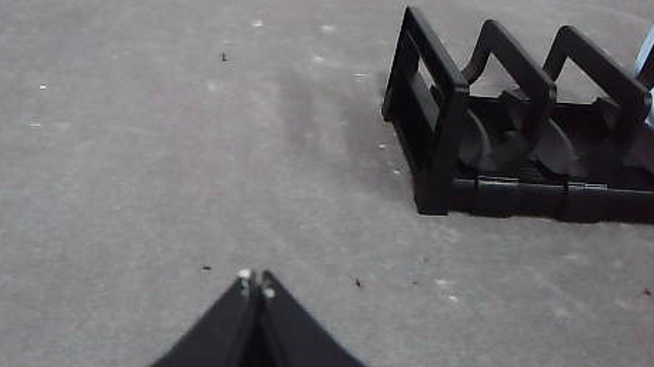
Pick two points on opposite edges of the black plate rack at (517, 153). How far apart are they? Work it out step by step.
Real size ≈ 16.2 cm
Edge pixels: (383, 108), (647, 123)
Size in pixels = √((647 - 383)² + (123 - 108)²) = 264 px
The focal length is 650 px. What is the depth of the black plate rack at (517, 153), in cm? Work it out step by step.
Distance from the camera = focal length · real size / size in pixels = 650 · 16.2 / 264 = 39.9 cm
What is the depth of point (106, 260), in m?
0.31
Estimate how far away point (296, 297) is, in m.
0.30
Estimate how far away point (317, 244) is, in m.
0.33
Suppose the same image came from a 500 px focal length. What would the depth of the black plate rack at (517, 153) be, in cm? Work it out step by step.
Distance from the camera = focal length · real size / size in pixels = 500 · 16.2 / 264 = 30.7 cm
